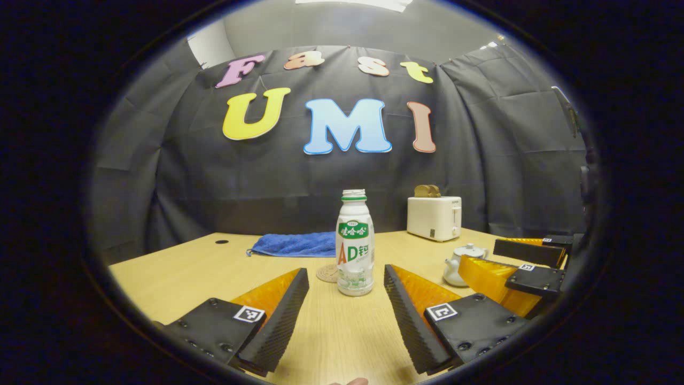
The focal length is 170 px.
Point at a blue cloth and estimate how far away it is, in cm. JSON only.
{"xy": [295, 245], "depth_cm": 47.4}
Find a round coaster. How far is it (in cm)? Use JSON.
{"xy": [326, 273], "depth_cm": 34.0}
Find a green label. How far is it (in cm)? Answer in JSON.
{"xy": [352, 230], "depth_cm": 23.7}
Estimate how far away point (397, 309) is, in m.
0.089
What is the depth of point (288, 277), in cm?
12.1
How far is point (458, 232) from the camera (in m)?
0.513
